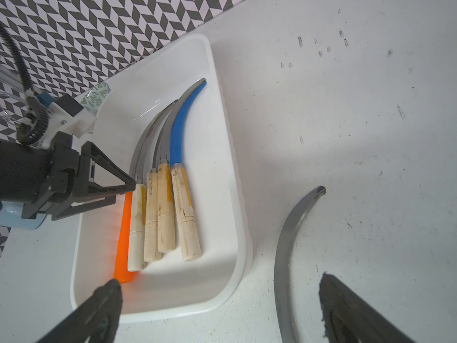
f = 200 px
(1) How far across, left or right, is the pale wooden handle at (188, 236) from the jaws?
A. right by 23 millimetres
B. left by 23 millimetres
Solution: B
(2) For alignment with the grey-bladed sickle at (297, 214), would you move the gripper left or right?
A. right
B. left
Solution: A
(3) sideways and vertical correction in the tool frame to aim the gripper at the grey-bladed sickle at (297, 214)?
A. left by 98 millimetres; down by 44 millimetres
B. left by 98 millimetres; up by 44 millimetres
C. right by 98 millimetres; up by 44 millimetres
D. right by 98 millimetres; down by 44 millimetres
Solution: D
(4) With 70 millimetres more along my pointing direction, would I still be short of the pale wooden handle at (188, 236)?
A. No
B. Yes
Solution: B
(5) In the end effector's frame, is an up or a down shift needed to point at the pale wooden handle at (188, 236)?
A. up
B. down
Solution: B
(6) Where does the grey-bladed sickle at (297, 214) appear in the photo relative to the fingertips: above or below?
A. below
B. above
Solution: B
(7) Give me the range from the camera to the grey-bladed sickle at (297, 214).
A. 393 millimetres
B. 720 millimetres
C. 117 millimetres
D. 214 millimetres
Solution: D
